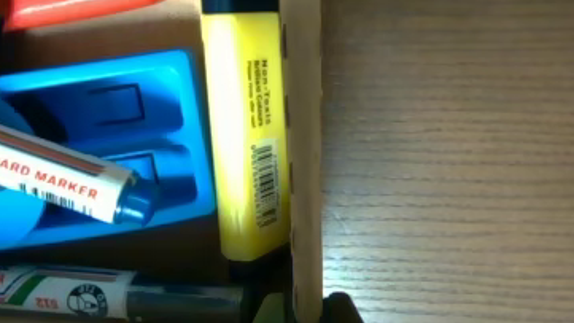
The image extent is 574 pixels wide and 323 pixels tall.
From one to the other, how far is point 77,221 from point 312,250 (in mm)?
96

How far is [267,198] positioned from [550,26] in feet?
0.357

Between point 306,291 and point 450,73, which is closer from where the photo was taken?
point 306,291

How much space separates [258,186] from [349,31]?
0.059 metres

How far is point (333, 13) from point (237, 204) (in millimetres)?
68

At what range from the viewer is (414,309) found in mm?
193

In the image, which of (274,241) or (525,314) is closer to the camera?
(274,241)

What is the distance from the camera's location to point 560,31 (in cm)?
16.5

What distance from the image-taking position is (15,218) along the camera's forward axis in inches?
6.11

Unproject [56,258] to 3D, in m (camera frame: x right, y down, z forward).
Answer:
(-0.081, 0.034, 0.186)

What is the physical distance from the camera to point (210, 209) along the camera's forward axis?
0.525 feet

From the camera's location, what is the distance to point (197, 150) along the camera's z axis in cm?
15.4

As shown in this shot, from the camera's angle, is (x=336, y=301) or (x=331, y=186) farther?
(x=331, y=186)

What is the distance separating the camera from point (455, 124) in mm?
174

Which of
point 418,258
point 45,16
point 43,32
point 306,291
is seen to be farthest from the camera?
point 418,258

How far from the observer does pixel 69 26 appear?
6.40 inches

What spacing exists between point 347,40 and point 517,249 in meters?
0.098

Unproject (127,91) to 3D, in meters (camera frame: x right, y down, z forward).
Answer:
(-0.046, -0.020, 0.151)

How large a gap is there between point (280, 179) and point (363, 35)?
54 millimetres

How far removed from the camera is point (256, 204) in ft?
0.515

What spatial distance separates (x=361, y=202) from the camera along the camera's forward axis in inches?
7.17

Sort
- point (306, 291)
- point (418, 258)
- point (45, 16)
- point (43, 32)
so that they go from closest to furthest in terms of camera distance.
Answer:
point (306, 291) < point (45, 16) < point (43, 32) < point (418, 258)

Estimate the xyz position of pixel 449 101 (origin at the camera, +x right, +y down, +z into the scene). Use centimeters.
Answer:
(5.5, -2.1, 17.2)
